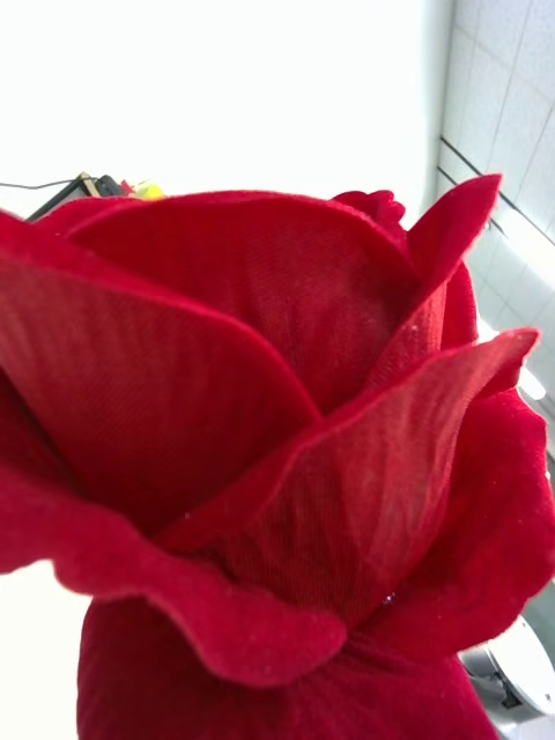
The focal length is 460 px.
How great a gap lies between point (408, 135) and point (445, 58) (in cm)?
45.6

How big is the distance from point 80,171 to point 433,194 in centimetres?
271.4

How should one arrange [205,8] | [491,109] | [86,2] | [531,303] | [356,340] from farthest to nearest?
[531,303], [491,109], [205,8], [86,2], [356,340]

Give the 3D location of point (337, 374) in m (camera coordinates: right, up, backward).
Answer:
(0.012, -0.001, -0.088)

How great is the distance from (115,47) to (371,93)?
4.822 feet

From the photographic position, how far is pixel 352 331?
0.288 feet

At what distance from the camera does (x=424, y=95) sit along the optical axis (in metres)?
2.794

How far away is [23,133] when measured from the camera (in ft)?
5.792

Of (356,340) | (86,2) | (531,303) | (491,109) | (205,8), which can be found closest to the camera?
(356,340)

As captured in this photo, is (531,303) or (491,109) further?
(531,303)

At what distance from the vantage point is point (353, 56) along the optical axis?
2.328m

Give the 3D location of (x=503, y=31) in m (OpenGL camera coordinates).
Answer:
(1.167, 1.733, -2.292)

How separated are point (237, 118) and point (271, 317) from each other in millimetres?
2485

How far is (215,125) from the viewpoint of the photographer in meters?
2.194

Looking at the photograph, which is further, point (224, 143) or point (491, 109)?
point (491, 109)

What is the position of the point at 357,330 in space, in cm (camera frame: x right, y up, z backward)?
(1.6, 0.8, -8.8)

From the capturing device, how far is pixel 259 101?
222.6 cm

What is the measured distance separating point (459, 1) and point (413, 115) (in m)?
0.585

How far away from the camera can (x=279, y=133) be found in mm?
2426

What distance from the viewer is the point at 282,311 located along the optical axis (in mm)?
85

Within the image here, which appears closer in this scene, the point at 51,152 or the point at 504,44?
the point at 51,152

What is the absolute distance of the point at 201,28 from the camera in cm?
185.2

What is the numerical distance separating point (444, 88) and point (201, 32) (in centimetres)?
171.7
